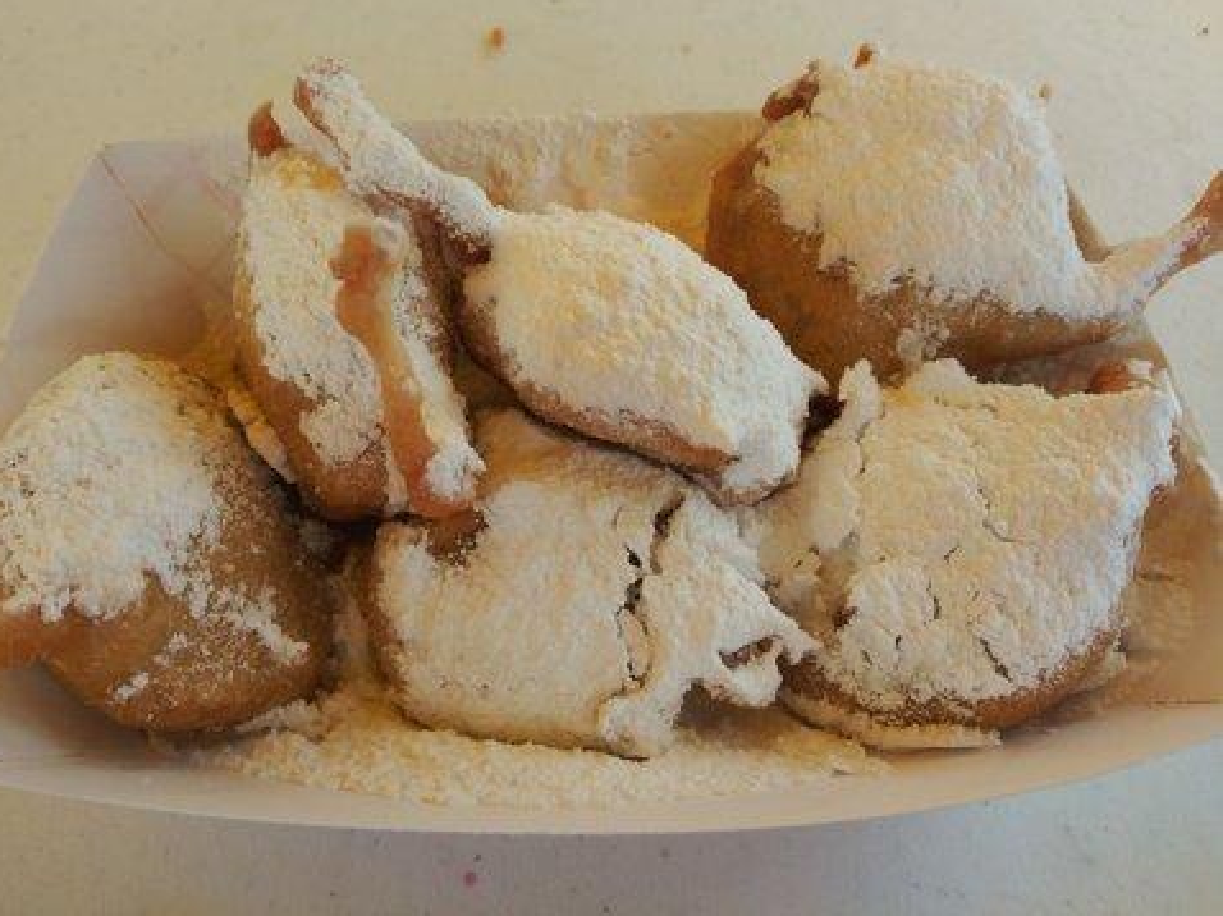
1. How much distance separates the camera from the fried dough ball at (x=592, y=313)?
268 millimeters
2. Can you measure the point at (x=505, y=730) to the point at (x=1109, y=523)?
89 millimeters
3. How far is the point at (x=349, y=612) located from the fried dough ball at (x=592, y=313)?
61 millimeters
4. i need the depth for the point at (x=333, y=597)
292 millimeters
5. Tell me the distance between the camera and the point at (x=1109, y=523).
274 millimeters
